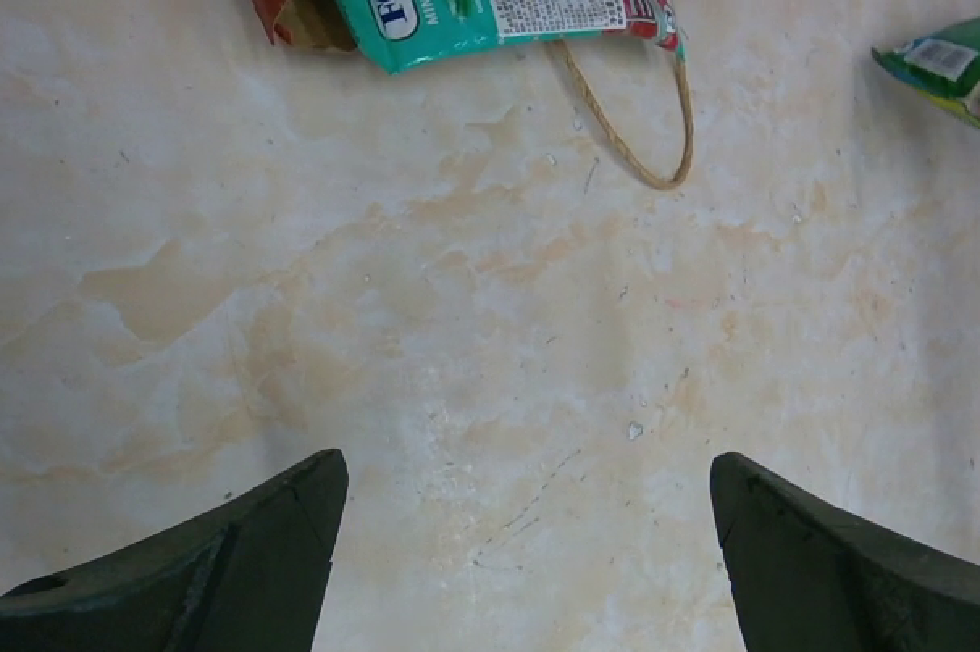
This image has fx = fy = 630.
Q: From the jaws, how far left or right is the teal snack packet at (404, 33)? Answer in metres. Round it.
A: The TCP must translate sideways to align with the teal snack packet at (404, 33), by 0.04 metres to the left.
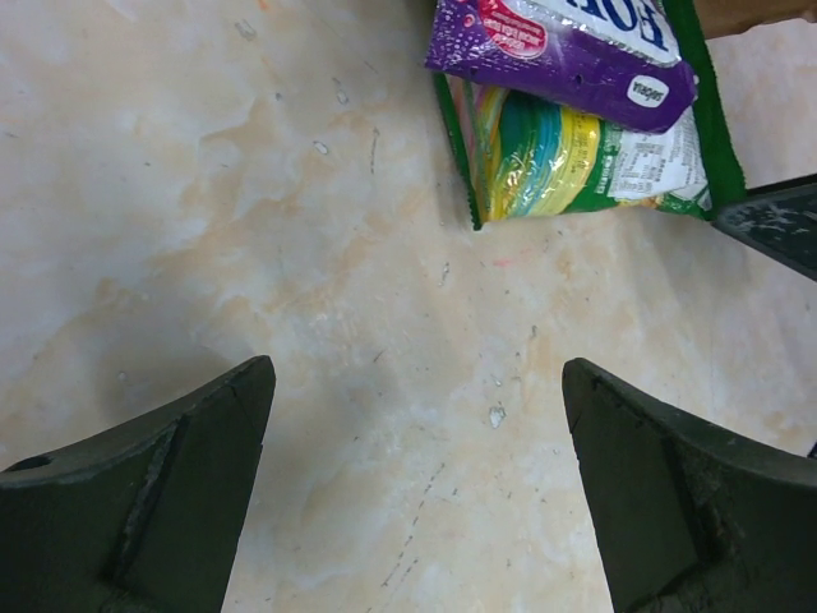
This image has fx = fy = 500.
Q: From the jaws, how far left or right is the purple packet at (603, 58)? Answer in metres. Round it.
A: The TCP must translate sideways to align with the purple packet at (603, 58), by 0.06 metres to the right.
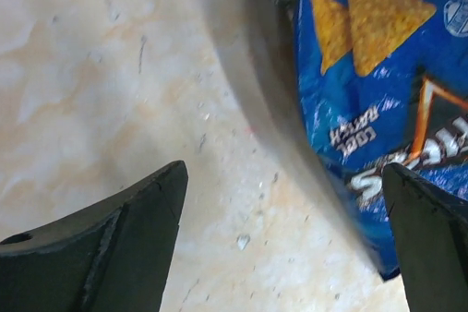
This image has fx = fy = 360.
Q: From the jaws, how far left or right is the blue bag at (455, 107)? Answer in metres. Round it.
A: The TCP must translate sideways to align with the blue bag at (455, 107), by 0.10 metres to the right.
